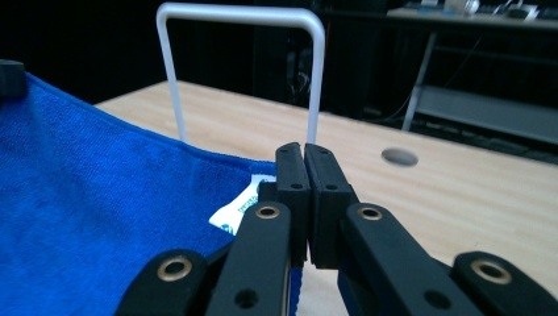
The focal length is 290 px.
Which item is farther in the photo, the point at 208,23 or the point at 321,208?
the point at 208,23

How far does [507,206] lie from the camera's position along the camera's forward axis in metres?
0.32

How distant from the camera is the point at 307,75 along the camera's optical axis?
1.90m

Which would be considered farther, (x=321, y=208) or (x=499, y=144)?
(x=499, y=144)

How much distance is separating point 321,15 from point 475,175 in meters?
0.86

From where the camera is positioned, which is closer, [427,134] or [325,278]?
[325,278]

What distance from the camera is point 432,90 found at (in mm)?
1468

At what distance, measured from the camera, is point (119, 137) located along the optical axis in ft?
0.63

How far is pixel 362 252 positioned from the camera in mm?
61

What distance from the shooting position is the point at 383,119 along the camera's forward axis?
195.6 cm

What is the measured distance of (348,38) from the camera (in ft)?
5.53

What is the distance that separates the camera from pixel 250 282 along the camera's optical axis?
0.05 meters

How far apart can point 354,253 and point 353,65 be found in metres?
1.74

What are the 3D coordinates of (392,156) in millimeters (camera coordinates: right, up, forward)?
(164, 2, 410)

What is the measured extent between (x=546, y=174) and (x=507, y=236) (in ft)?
0.55

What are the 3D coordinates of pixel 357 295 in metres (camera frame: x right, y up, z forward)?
(0.019, -0.033, 0.067)

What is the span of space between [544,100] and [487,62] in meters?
0.35

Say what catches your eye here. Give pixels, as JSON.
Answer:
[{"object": "label", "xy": [241, 211]}, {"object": "cloth", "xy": [98, 198]}]
